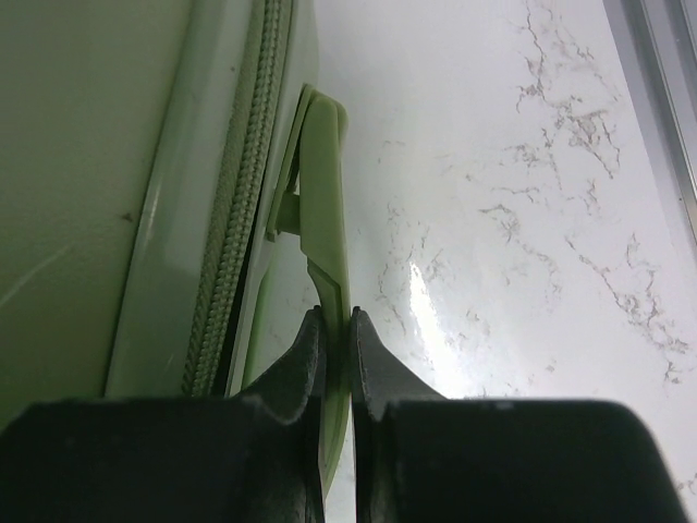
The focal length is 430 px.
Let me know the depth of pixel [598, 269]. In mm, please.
202
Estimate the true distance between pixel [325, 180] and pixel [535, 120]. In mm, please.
119
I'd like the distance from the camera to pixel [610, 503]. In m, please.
0.030
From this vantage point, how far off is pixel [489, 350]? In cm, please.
21.0
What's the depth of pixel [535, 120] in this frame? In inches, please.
7.7
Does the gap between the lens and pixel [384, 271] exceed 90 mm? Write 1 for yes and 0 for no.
1
